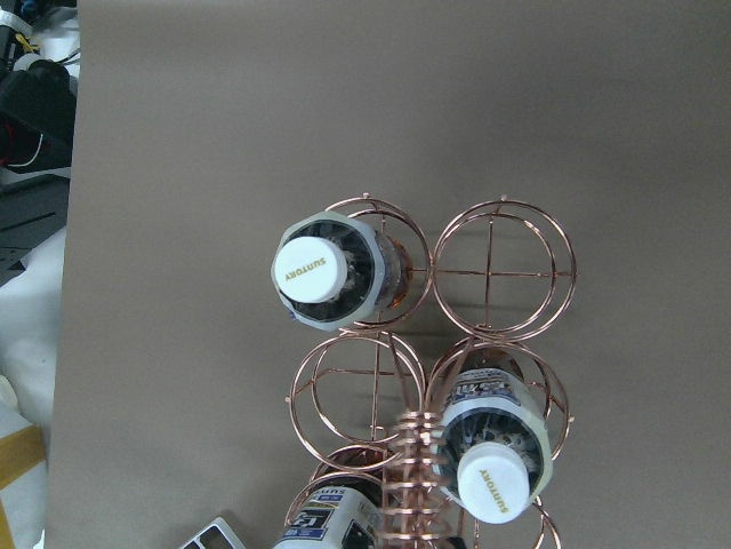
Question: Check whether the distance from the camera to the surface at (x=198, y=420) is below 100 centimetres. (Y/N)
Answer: Y

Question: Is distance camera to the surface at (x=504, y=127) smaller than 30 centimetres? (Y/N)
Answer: N

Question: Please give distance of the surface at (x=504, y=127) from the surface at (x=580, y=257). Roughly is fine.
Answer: Approximately 13 centimetres.

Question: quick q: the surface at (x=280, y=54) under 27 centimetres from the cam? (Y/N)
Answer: N

